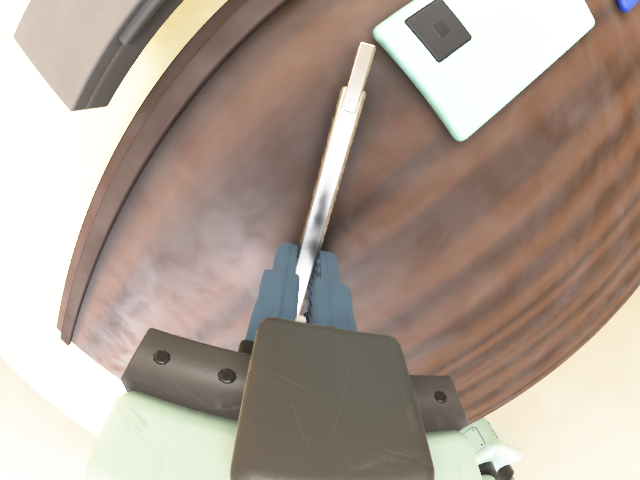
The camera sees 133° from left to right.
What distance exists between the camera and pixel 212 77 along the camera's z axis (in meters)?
0.119

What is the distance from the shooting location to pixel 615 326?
29.21 inches

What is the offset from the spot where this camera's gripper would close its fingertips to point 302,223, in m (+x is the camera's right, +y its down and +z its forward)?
(-0.001, -0.025, 0.001)

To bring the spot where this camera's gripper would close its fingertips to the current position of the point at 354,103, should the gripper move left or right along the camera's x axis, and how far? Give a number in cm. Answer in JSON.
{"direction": "right", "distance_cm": 2.5}

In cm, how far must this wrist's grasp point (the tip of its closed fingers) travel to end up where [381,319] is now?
7.9

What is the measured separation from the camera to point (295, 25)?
0.108 m

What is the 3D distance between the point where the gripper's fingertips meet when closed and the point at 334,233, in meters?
0.027

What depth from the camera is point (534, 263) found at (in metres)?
0.176

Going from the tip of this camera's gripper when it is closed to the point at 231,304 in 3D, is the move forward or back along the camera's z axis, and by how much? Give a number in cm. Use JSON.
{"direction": "forward", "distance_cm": 2.9}

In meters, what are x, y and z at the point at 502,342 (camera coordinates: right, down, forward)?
(0.181, 0.102, 0.218)

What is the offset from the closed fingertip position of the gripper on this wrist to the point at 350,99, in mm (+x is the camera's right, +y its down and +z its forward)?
(23, -78, -46)

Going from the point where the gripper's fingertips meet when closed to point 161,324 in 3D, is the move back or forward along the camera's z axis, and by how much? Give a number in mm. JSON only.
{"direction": "forward", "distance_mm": 40}

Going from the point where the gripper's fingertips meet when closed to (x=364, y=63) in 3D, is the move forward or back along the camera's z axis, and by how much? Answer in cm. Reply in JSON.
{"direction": "back", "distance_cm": 5.4}

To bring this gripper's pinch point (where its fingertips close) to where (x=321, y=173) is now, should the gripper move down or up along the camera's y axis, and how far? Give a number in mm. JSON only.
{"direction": "up", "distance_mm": 47}

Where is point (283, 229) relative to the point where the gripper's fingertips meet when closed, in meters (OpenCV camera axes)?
(-0.012, -0.022, 0.002)

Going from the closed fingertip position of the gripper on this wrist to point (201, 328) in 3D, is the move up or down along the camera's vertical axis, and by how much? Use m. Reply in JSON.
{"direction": "down", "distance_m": 0.055}

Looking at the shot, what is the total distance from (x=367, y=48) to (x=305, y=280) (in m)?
0.124

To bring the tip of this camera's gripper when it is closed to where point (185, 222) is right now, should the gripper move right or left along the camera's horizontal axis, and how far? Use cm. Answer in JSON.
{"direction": "left", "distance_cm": 7.4}
